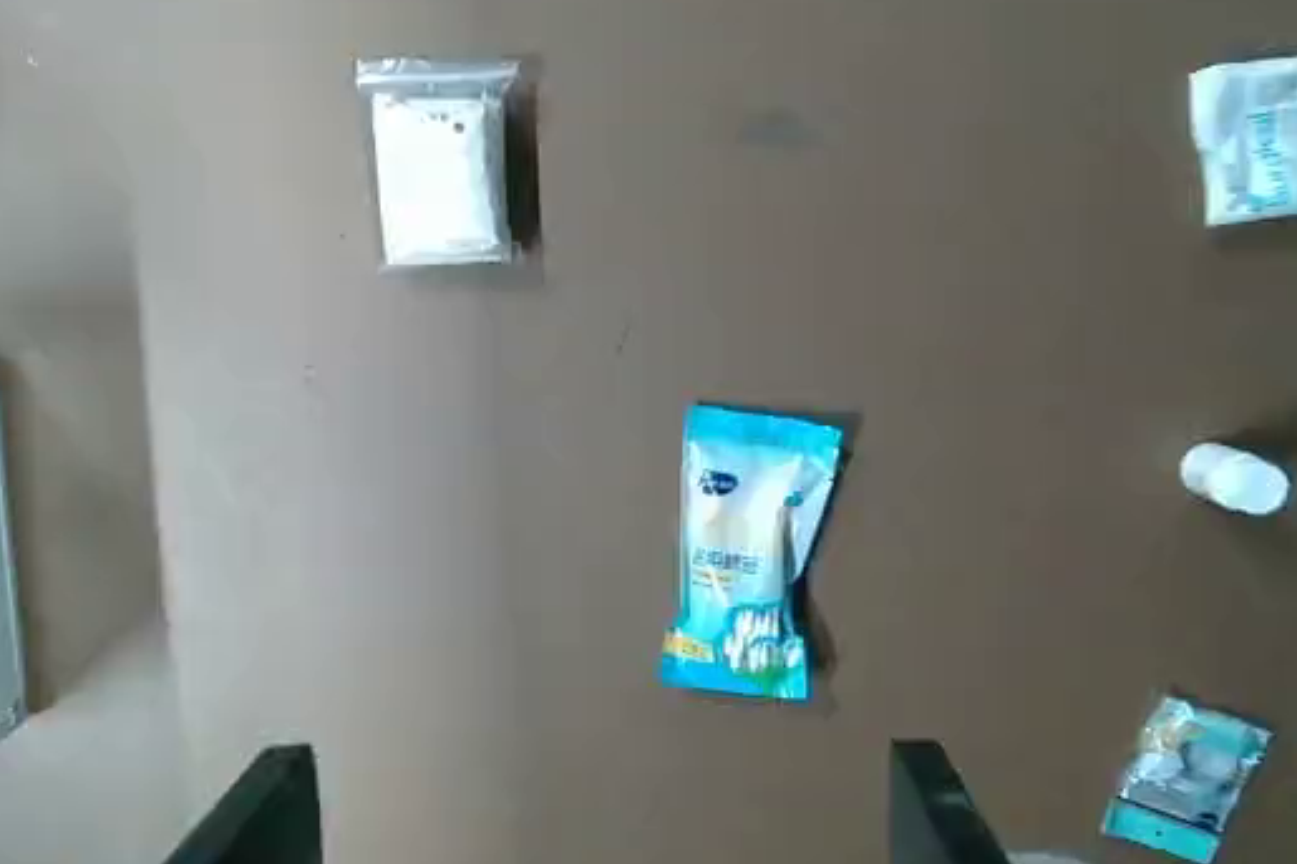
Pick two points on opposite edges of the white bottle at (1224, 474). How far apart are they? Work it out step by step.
Physical size ~ 5.9 cm
Edges: (1188, 456), (1282, 503)
Apparent size = sqrt((1282 - 1188)**2 + (503 - 456)**2) = 105 px
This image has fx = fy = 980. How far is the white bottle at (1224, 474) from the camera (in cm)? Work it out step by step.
Distance from the camera = focal length * physical size / apparent size = 980 * 5.9 / 105 = 55.1 cm
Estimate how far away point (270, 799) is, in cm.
12.3
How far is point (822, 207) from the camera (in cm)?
57.5
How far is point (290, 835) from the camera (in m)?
0.130
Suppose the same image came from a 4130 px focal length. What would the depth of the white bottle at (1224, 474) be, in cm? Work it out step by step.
Distance from the camera = focal length * physical size / apparent size = 4130 * 5.9 / 105 = 232.1 cm
